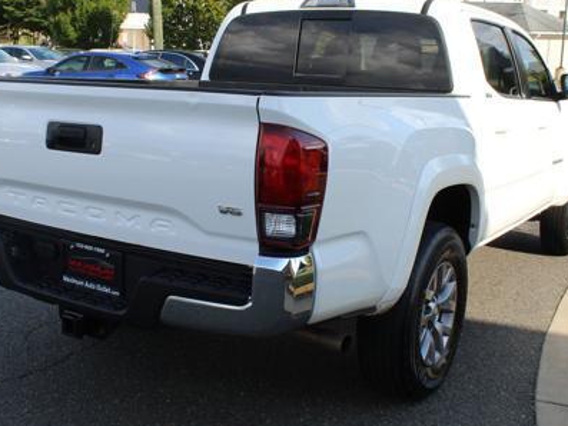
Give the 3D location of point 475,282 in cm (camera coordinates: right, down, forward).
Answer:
(144, 52, 571)

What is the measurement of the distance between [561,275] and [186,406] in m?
3.56

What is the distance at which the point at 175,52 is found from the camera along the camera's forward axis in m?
23.6

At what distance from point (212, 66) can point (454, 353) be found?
2.39 m

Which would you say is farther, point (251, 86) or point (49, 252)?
point (251, 86)

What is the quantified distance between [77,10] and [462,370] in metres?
39.7

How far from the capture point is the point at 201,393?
12.5 feet

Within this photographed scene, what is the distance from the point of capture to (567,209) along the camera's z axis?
244 inches

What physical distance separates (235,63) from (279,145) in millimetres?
2302

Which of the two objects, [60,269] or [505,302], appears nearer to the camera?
[60,269]

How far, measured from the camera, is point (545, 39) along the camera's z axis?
47.7 metres

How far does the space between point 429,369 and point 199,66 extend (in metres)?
20.4

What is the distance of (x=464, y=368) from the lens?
4.23 m

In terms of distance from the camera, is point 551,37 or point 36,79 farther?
point 551,37

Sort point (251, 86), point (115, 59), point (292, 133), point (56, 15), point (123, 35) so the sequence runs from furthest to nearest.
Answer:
point (123, 35) → point (56, 15) → point (115, 59) → point (251, 86) → point (292, 133)

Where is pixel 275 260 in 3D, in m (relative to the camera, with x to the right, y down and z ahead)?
(-0.03, 0.18, 2.77)

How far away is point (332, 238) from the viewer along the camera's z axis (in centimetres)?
292

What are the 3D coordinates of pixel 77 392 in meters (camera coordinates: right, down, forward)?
(-1.04, 0.90, 3.78)

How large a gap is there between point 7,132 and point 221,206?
4.11 feet

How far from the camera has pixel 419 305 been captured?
11.5 feet

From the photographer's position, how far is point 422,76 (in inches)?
165

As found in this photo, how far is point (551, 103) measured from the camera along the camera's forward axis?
543 centimetres

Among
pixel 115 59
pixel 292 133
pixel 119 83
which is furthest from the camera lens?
pixel 115 59
